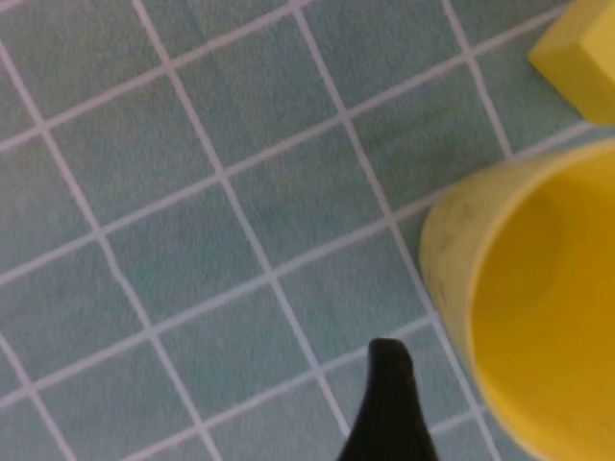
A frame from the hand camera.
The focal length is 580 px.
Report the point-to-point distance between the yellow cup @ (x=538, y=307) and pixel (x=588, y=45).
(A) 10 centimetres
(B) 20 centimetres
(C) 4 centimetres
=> A
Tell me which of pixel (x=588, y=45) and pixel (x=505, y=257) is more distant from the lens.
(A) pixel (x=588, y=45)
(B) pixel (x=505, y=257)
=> B
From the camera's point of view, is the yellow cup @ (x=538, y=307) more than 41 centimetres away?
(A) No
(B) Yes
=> A
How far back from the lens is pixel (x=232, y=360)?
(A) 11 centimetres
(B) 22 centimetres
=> B
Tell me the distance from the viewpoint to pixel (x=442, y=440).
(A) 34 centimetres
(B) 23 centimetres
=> B
